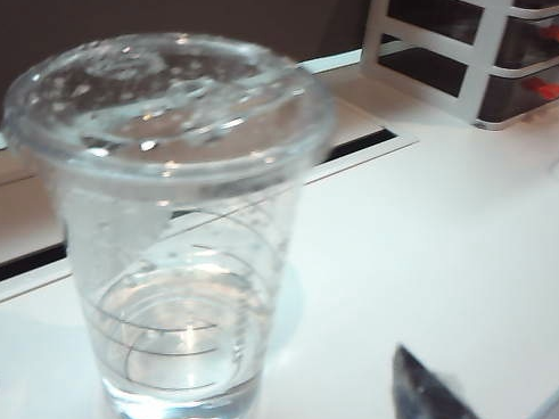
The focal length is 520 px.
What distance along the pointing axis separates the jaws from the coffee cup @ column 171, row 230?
Still 4 cm.
